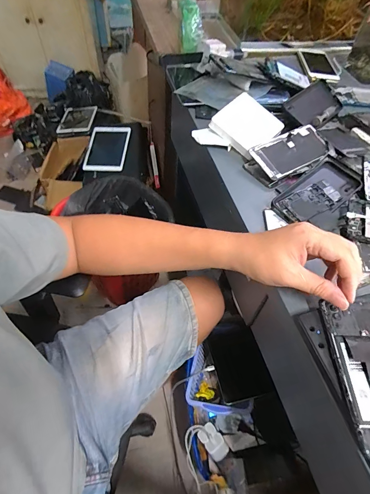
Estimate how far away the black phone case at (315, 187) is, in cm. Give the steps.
Edges: (286, 220), (351, 170)
Physical size ≈ 13.1 cm
Size in the image = √((351 - 286)² + (220 - 170)²) = 82 px
Focal length ≈ 300 px
Depth = focal length · physical size / size in the image = 300 · 13.1 / 82 = 47.9 cm
